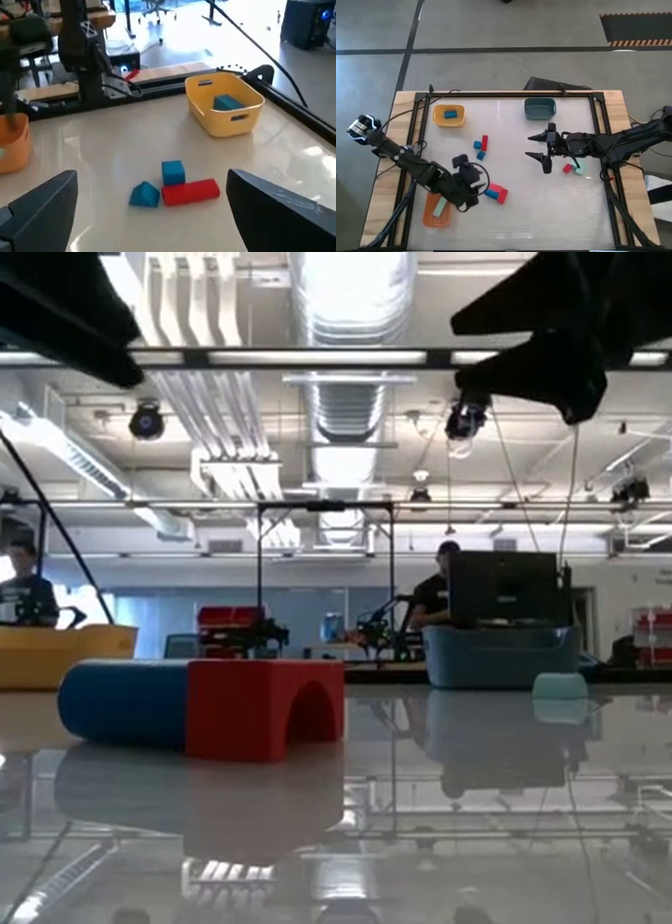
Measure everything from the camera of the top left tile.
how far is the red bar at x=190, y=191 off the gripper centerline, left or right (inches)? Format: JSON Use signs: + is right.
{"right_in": 2.7}
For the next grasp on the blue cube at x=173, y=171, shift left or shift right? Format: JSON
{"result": "right"}
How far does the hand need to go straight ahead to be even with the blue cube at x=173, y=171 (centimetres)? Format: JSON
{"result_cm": 25.3}
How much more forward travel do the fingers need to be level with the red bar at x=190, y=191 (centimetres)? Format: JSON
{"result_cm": 23.4}
